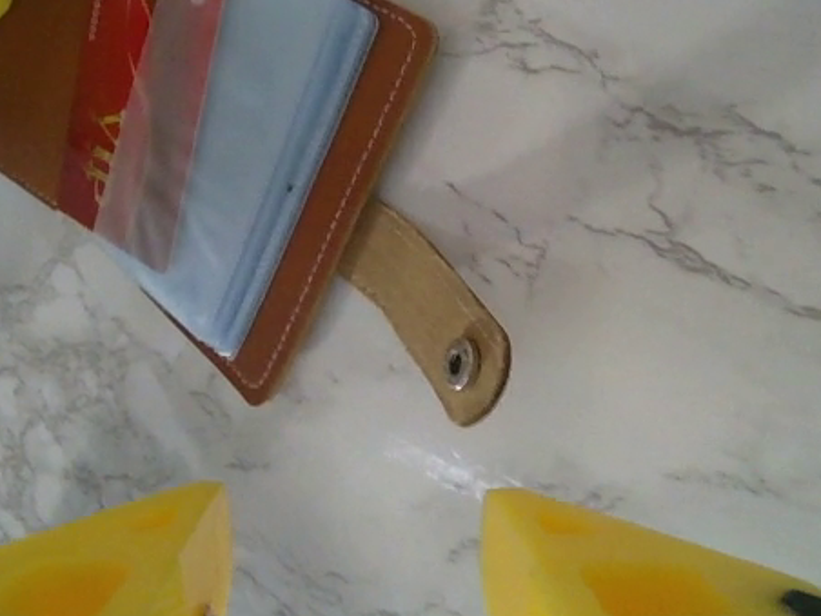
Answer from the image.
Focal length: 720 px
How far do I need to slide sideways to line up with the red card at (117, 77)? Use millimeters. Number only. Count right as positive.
-67
